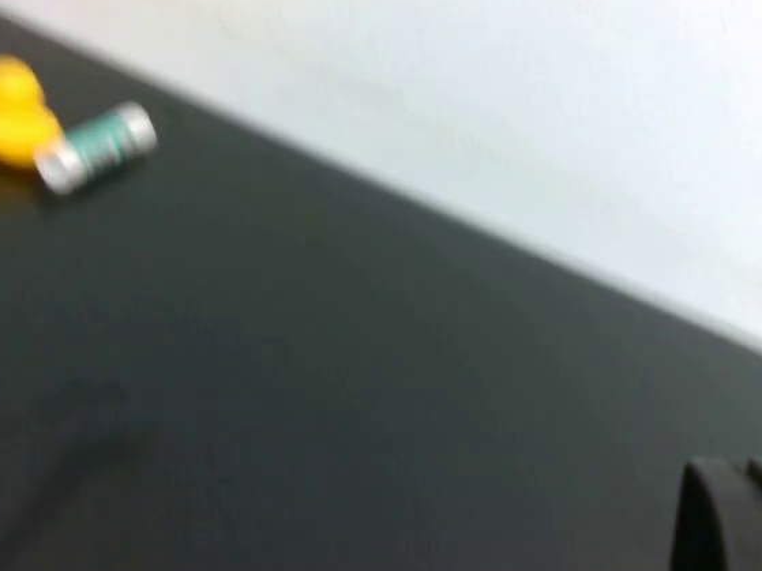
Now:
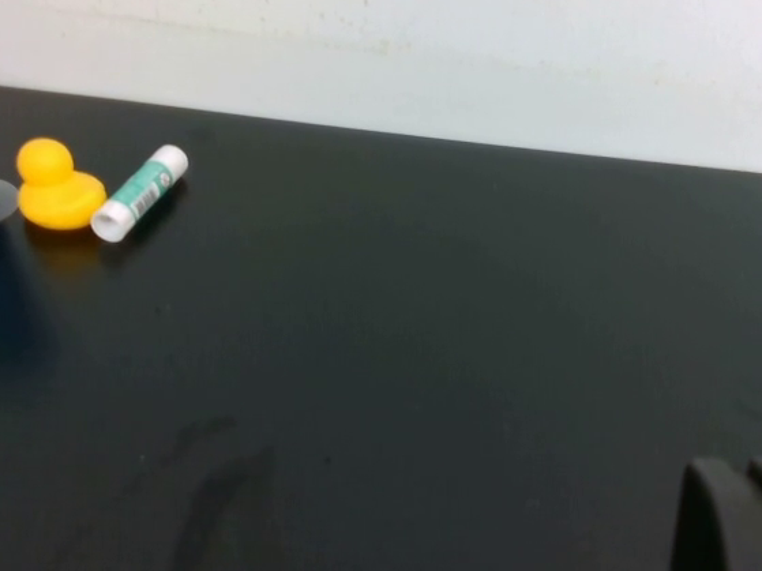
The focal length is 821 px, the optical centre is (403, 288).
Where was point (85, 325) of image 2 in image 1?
out of view
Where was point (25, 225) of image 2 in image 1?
out of view
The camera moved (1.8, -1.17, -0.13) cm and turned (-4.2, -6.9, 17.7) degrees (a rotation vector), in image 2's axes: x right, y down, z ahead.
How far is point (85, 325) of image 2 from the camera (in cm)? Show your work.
Match in image 1: out of view, so can't triangulate
Estimated depth ≈ 48.2 cm
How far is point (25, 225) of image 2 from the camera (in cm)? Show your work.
Match in image 1: out of view, so can't triangulate
Estimated depth ≈ 54.5 cm
